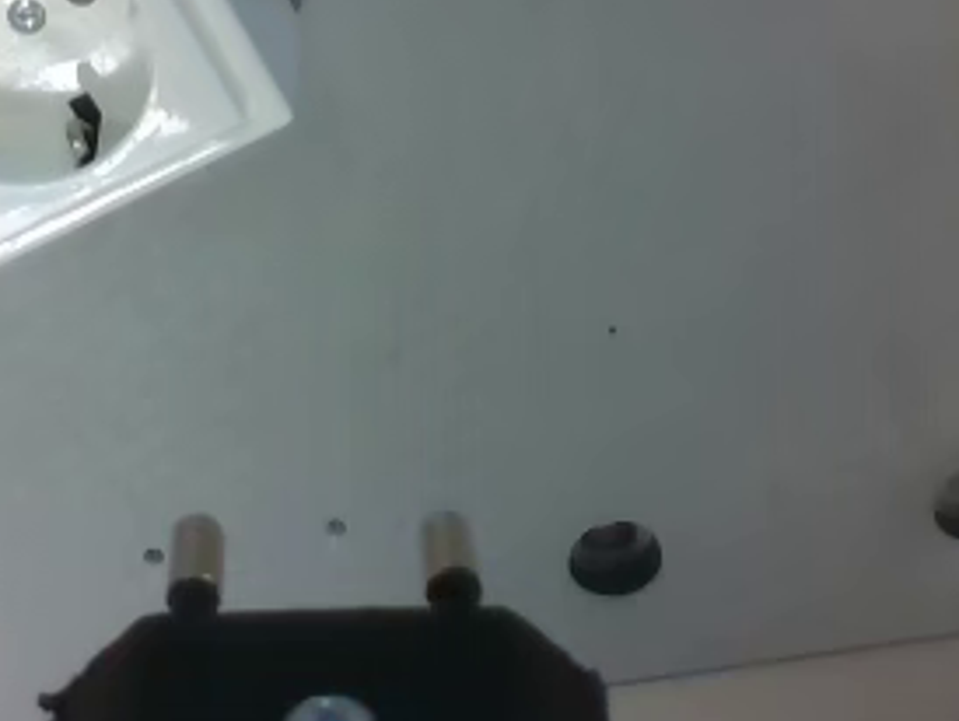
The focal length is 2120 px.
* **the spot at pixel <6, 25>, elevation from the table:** 0.034 m.
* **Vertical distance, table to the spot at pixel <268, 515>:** 0.000 m.
